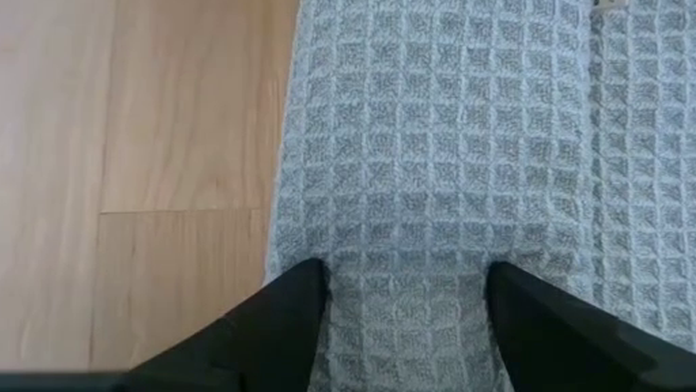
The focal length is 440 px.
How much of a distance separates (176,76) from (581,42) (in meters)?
0.11

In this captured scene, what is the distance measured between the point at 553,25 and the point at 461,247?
0.214 feet

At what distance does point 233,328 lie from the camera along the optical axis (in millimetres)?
71

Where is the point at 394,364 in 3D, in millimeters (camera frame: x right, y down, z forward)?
(11, 40, 103)

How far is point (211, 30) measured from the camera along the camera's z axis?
0.12m

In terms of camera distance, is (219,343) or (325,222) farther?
(325,222)

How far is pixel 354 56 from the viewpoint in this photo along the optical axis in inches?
4.42

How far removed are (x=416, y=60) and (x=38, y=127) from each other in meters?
0.10

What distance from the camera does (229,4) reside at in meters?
0.12

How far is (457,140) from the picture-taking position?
0.11 m

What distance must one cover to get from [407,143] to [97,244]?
0.264ft

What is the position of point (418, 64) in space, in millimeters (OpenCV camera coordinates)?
(18, -33, 111)

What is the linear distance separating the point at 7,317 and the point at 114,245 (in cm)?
2.9

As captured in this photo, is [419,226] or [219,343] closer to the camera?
[219,343]

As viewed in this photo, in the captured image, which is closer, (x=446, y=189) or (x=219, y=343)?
(x=219, y=343)

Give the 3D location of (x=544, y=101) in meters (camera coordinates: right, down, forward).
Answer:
(0.051, -0.024, 0.112)

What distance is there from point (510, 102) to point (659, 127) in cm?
4.9

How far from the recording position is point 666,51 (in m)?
0.12

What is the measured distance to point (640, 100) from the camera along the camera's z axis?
123 millimetres

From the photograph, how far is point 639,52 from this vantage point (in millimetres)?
125

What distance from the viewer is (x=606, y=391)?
6.4 cm
